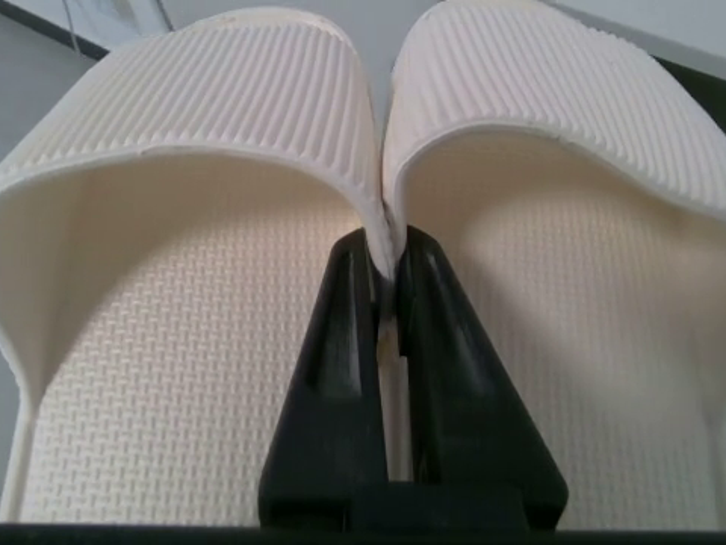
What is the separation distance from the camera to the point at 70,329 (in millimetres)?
188

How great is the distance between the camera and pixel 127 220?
206 mm

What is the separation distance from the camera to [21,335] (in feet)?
0.591

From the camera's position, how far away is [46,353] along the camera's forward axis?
7.41 inches

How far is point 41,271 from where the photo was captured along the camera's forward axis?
7.54 inches

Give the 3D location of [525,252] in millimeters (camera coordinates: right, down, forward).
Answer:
(64, -8, 198)

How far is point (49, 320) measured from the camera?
0.195 meters

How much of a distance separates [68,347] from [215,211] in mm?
77

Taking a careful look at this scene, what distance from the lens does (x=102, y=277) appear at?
0.204 m

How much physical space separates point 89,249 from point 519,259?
7.02 inches

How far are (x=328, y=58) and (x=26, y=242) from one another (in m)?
0.134

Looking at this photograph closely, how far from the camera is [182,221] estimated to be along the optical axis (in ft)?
0.703

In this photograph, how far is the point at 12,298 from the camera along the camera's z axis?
0.590 feet

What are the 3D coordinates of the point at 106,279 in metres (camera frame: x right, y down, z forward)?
(-0.108, 0.003, 0.204)

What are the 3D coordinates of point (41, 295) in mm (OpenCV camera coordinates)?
(-128, 9, 192)
